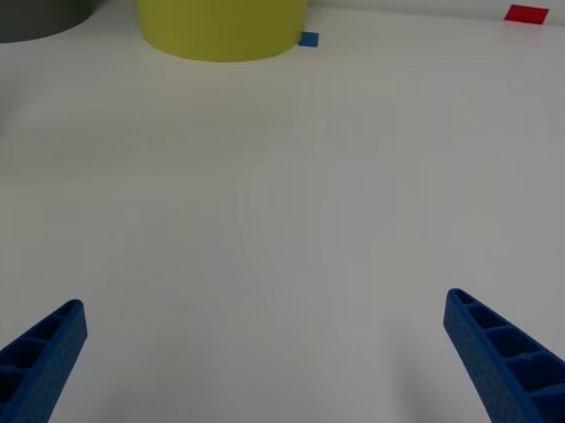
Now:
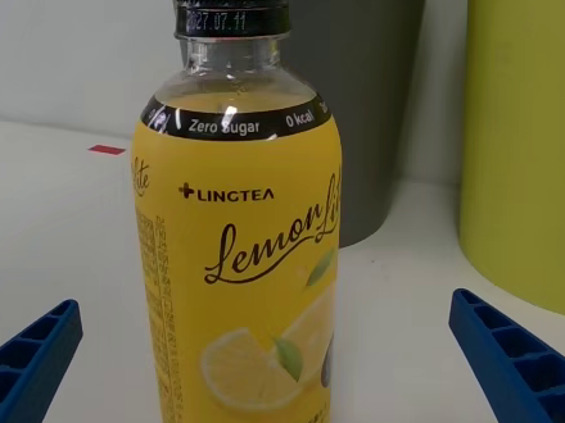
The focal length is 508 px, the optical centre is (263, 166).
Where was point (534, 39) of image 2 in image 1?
out of view
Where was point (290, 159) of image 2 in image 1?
out of view
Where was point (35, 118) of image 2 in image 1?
out of view
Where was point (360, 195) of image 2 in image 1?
out of view
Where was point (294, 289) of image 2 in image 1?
out of view
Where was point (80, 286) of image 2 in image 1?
out of view
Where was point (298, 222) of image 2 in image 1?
out of view
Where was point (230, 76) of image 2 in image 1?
out of view
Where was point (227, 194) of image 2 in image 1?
out of view
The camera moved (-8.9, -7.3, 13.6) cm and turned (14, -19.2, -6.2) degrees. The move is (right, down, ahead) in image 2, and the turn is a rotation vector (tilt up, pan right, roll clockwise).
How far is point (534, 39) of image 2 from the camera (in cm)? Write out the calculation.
Same point in image 1: out of view, so can't triangulate
Depth by eye: about 26.4 cm
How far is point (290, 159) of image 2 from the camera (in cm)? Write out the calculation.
Same point in image 1: out of view, so can't triangulate
Depth by eye: about 12.5 cm
